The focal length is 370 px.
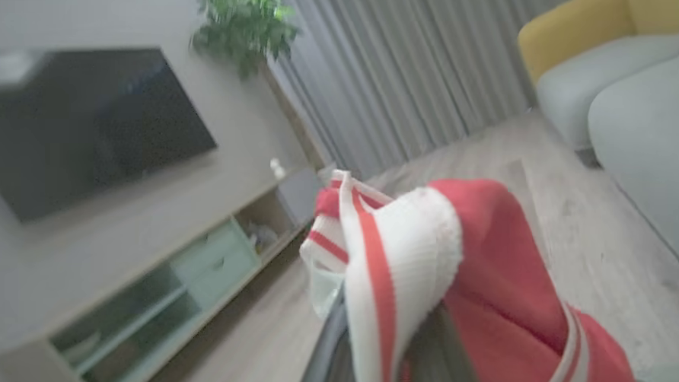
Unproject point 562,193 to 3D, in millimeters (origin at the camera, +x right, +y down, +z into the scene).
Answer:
(899, 8, 1406)

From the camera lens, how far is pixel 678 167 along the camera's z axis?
0.57 m

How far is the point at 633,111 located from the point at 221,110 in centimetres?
261.1

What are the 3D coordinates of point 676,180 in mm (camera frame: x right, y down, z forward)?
(589, -21, 576)

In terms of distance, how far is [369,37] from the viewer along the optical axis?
3.47m

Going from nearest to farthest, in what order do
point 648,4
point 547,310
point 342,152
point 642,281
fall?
point 547,310
point 642,281
point 648,4
point 342,152

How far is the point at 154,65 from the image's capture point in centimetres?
241.5

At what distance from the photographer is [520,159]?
2031mm

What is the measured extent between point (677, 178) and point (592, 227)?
1.921ft

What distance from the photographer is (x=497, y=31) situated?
120.26 inches

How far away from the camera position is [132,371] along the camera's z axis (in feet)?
5.05

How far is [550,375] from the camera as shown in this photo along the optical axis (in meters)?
0.10

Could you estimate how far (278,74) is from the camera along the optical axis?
3.75 m

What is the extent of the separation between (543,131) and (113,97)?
250.9cm

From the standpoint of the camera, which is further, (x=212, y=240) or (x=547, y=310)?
(x=212, y=240)

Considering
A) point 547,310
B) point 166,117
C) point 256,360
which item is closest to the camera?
point 547,310

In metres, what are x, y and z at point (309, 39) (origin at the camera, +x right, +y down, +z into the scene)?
(-0.272, -1.441, 3.683)

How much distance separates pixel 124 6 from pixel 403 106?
2.22 m

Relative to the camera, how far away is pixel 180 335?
1674 mm

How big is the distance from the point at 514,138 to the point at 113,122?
95.48 inches

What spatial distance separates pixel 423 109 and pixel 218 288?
8.037 feet

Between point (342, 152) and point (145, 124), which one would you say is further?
point (342, 152)

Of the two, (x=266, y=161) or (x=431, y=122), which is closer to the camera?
(x=266, y=161)
